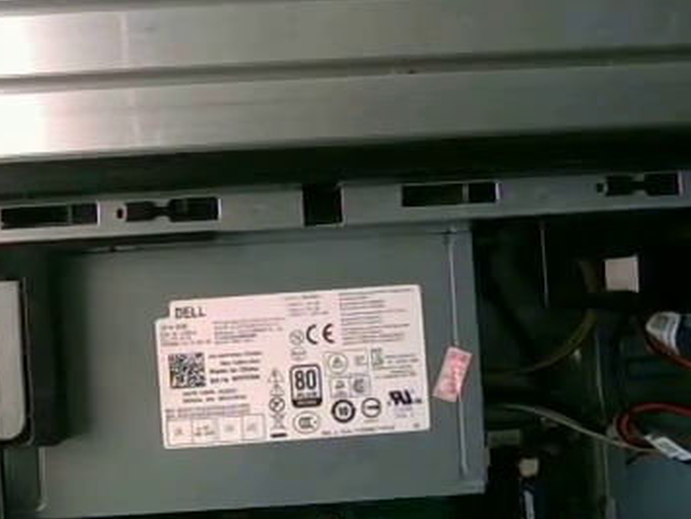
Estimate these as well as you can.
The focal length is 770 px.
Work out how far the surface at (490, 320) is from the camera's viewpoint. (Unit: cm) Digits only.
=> 38.4
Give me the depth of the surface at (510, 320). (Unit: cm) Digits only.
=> 38.5
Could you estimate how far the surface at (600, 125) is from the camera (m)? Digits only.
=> 0.404
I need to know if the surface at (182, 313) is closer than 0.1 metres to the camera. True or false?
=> false
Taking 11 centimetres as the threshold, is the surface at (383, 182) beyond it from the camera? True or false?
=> true
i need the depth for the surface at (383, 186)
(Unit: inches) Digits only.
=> 8.6
